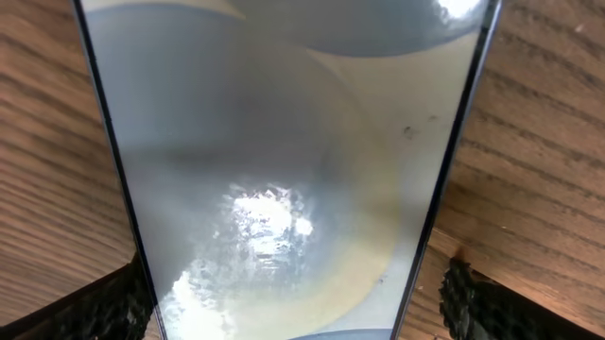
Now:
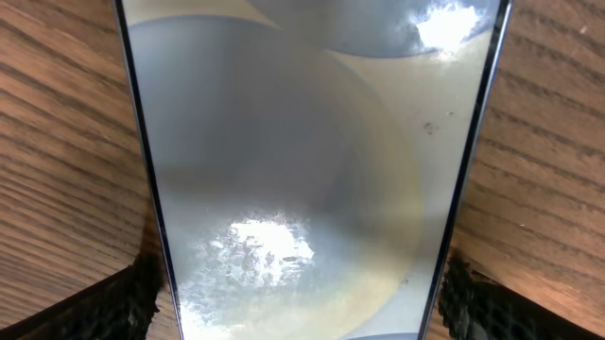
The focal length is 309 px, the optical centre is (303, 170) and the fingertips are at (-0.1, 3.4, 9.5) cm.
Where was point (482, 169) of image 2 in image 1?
[465, 171]
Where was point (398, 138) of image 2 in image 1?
[378, 139]
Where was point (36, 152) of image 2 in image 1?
[3, 144]
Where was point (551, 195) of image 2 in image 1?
[535, 198]
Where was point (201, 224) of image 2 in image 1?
[175, 218]
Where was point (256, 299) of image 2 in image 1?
[232, 293]
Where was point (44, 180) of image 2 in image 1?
[14, 172]
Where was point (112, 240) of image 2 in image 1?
[89, 232]
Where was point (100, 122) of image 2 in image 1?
[67, 114]
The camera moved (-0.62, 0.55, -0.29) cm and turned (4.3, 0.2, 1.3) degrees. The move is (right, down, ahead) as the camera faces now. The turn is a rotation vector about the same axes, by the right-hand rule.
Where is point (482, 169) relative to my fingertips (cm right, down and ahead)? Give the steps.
Match in image 1: (465, 171)
Lens distortion: small
With the camera's turn undone = (465, 171) rotated by (-4.3, -0.2, -1.3) degrees = (464, 191)
Shift in y = 191 - 169 = 22 px
Pixels from centre = 191 - 170 = 21 px
Depth = (focal length * move down - pixels from centre * move ahead) / shift = (309 * 0.55 - 21 * (-0.29)) / 22 = (169.95 - (-6.09)) / 22 = 176.04 / 22 = 8.0 cm
Right of the camera = (x - centre x) * depth / focal length = (482 - 303) * 8.0 / 309 = 4.6 cm
Down from the camera = (y - centre y) * depth / focal length = (169 - 170) * 8.0 / 309 = 0.0 cm
Offset = (right, down, depth) - fingertips = (4.6, 0.0, 8.0) - (-0.1, 3.4, 9.5) = (4.7, -3.4, -1.5) cm
Would the fingertips close on that exact spot? no
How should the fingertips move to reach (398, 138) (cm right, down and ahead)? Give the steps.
Match in image 1: (378, 139)
Lens distortion: small
With the camera's turn undone = (378, 139) rotated by (-4.3, -0.2, -1.3) degrees = (376, 161)
Shift in y = 161 - 138 = 23 px
Pixels from centre = 161 - 170 = -9 px
Depth = (focal length * move down - pixels from centre * move ahead) / shift = (309 * 0.55 - (-9) * (-0.29)) / 23 = (169.95 - 2.61) / 23 = 167.34 / 23 = 7.3 cm
Right of the camera = (x - centre x) * depth / focal length = (398 - 303) * 7.3 / 309 = 2.2 cm
Down from the camera = (y - centre y) * depth / focal length = (138 - 170) * 7.3 / 309 = -0.8 cm
Offset = (right, down, depth) - fingertips = (2.2, -0.8, 7.3) - (-0.1, 3.4, 9.5) = (2.3, -4.2, -2.2) cm
Would the fingertips close on that exact spot? no
